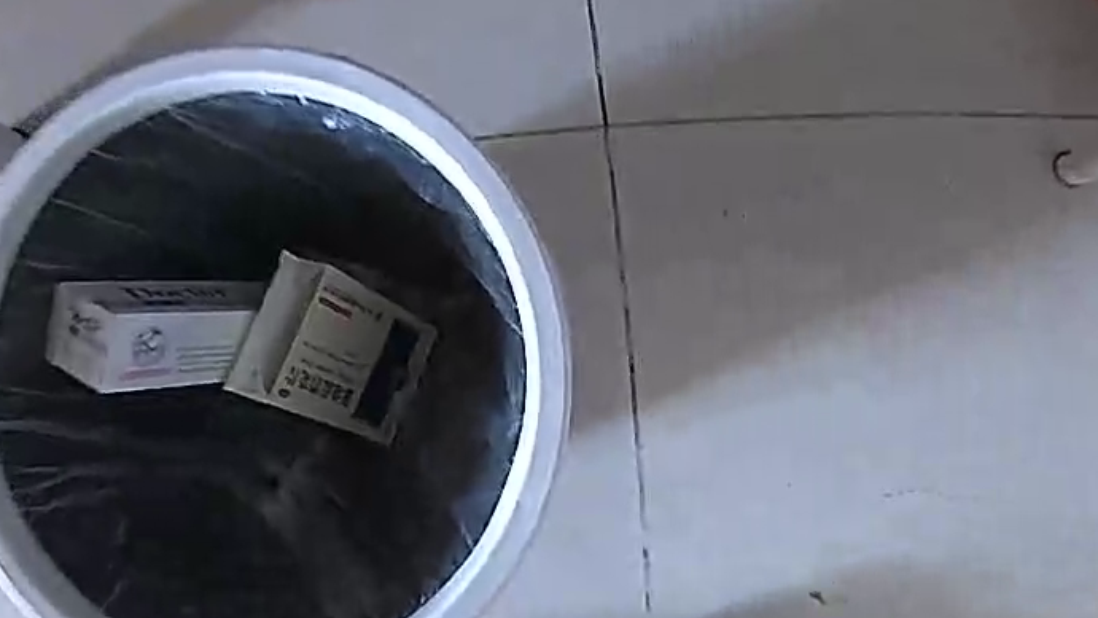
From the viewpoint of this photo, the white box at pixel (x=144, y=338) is 40.7 cm away.
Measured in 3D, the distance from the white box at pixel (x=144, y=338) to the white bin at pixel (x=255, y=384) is 6.7 cm.
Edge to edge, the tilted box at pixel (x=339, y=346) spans 7.3 cm.
